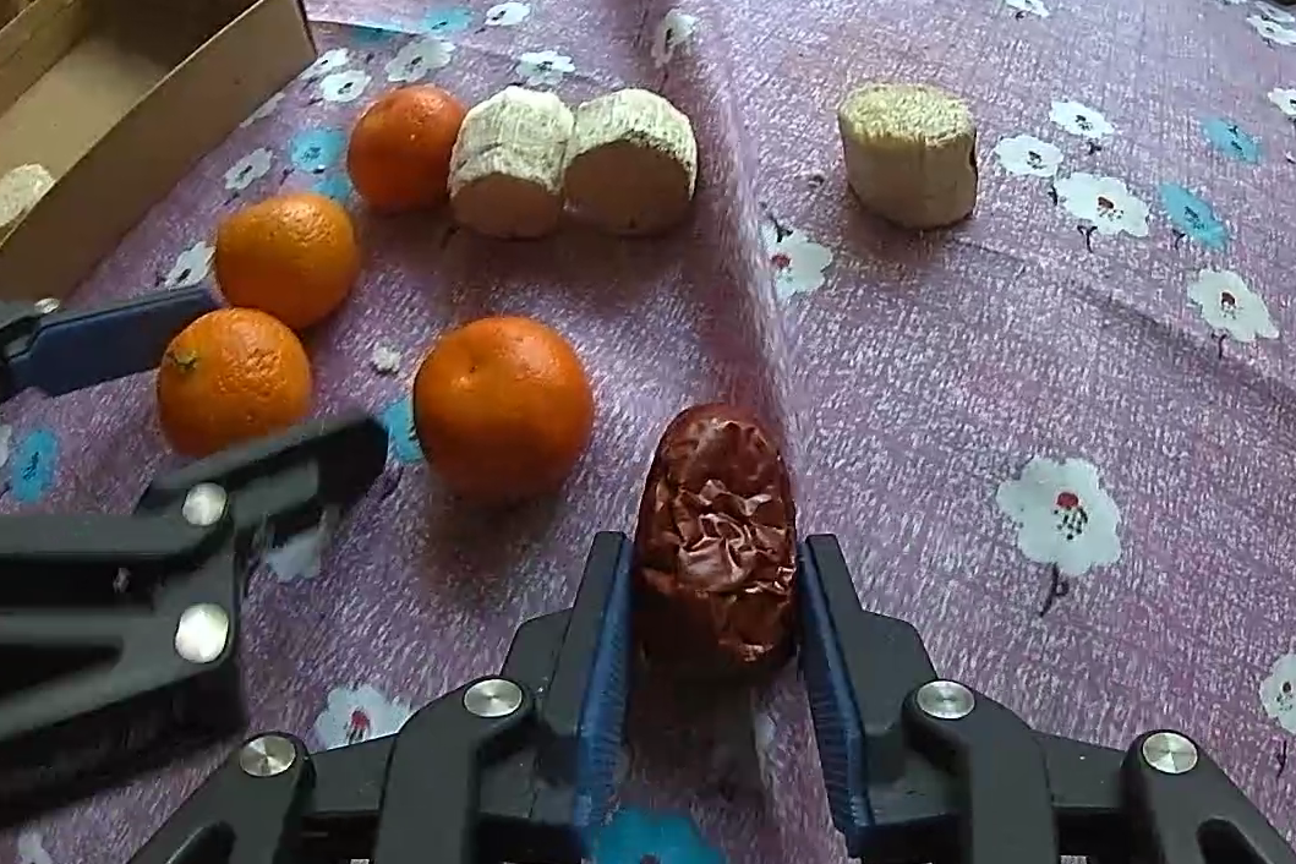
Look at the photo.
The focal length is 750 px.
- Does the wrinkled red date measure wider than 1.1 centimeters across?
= yes
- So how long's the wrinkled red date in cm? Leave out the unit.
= 4.4
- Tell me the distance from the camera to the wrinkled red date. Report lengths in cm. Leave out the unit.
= 11.2
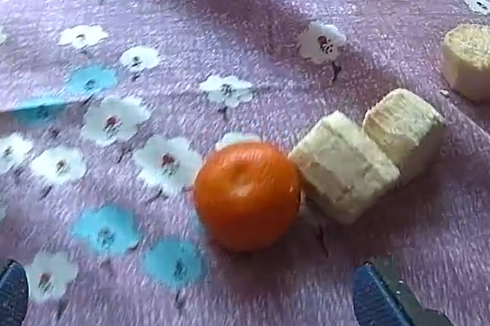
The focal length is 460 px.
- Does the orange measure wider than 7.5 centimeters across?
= no
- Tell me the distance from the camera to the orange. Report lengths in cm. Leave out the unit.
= 13.5
